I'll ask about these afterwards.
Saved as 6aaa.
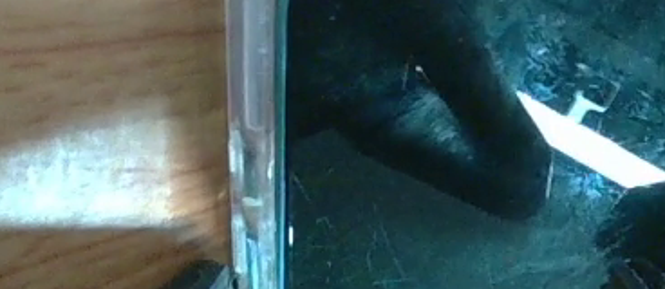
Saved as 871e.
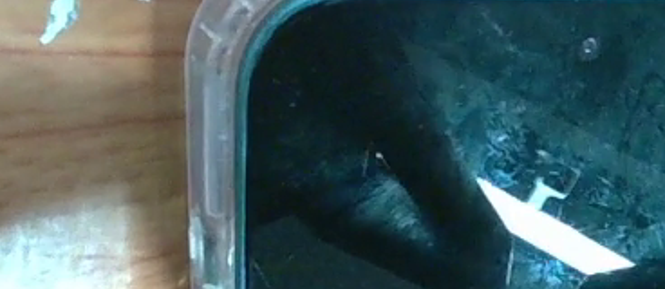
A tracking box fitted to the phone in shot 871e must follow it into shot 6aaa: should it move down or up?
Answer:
up
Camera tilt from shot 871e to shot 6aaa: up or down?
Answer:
down
